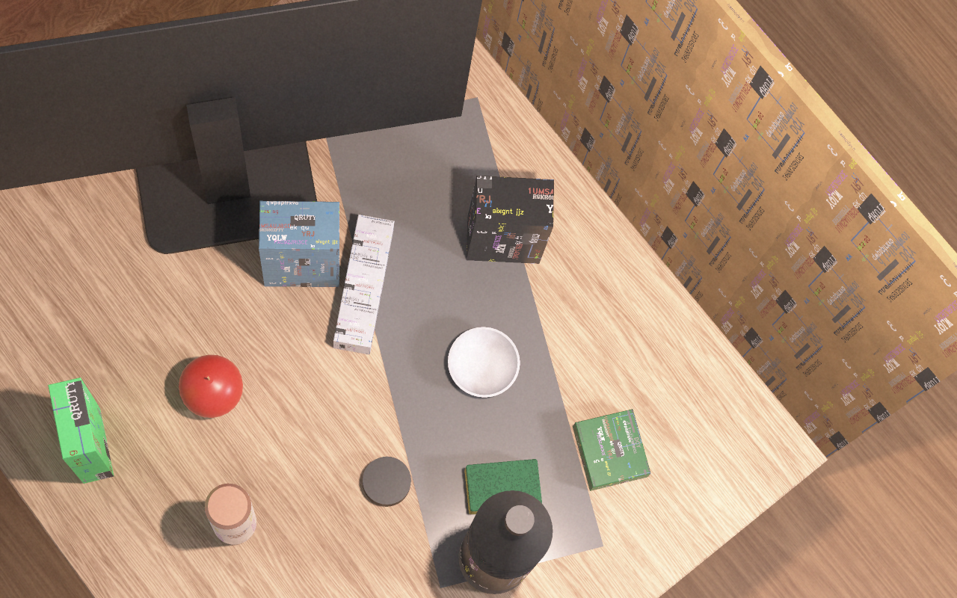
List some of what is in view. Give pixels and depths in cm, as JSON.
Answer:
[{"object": "box", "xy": [300, 244], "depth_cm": 200.5}]

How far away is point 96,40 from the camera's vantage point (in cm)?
171.9

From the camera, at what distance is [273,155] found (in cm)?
219.1

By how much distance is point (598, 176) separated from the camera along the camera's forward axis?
2.663m

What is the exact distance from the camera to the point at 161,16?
2.367m

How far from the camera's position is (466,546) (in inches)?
76.44

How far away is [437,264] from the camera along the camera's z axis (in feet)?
7.144

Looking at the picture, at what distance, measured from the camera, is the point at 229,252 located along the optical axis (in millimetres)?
2161

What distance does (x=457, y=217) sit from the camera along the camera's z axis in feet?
7.209

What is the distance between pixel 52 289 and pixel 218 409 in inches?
10.82

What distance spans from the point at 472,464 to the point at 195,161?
530 mm

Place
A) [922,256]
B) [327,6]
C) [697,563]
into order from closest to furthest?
[327,6]
[922,256]
[697,563]

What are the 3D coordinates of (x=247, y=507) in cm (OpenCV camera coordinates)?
(-26.3, 23.9, 194.0)

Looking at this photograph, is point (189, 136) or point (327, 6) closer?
point (327, 6)

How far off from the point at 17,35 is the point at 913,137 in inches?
65.62

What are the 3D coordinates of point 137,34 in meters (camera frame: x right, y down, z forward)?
(-0.345, -0.268, 1.724)

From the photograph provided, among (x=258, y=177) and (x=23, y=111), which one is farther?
(x=258, y=177)

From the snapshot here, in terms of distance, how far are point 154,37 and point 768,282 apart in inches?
39.10
